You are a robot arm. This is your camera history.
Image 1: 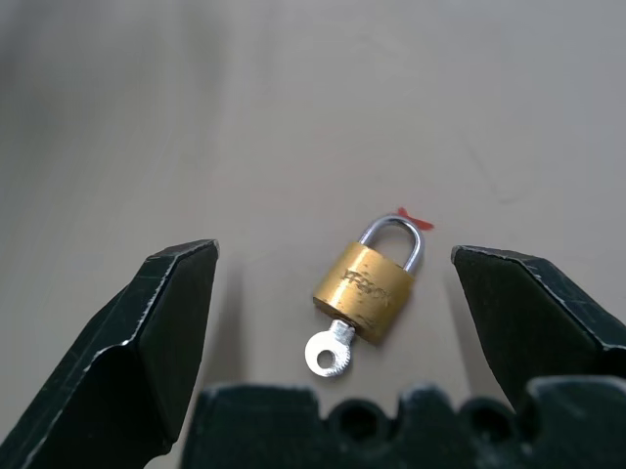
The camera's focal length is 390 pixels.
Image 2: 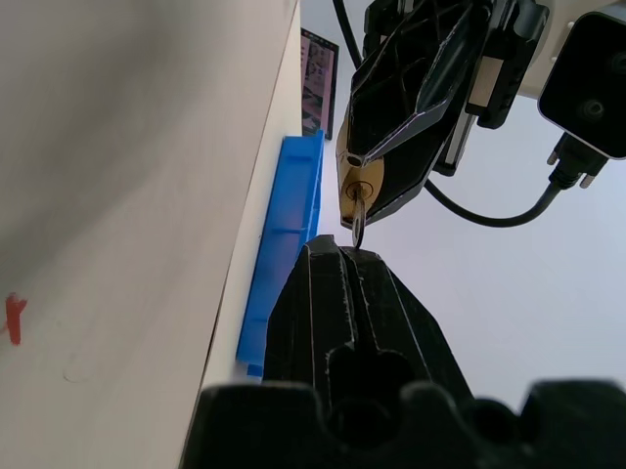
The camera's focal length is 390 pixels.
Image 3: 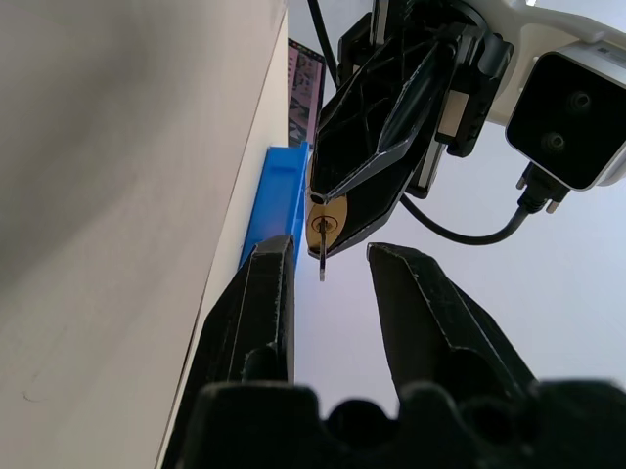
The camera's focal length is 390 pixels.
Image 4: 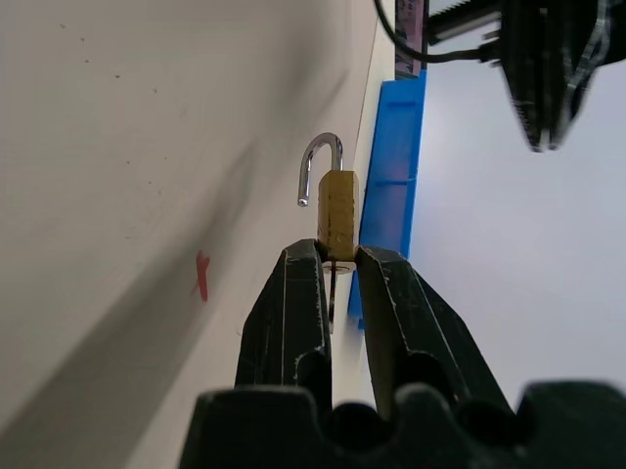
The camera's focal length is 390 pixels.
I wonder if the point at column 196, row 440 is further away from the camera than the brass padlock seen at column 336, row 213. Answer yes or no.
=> no
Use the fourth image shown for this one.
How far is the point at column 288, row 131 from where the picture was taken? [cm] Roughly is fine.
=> 18
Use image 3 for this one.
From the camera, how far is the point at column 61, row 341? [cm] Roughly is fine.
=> 15
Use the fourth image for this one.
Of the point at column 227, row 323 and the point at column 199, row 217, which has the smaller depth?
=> point at column 199, row 217
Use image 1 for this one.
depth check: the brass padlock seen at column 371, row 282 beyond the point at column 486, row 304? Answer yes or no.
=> yes
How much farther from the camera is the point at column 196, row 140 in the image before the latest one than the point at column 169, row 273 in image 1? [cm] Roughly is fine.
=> 19
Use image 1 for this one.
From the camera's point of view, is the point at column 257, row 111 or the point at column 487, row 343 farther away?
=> point at column 257, row 111
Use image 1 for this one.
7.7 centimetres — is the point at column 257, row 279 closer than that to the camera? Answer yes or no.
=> no
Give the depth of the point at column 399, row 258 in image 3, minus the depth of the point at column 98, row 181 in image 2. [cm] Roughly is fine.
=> -6
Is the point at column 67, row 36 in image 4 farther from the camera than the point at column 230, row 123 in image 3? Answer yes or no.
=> no
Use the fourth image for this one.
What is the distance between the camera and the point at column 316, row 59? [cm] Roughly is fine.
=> 21
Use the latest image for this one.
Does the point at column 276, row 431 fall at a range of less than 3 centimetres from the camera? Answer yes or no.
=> no
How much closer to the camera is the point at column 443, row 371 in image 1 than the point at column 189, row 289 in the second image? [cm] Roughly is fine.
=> 14
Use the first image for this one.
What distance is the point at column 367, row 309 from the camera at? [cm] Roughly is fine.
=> 11
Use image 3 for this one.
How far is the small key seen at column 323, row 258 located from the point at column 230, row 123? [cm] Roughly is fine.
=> 27
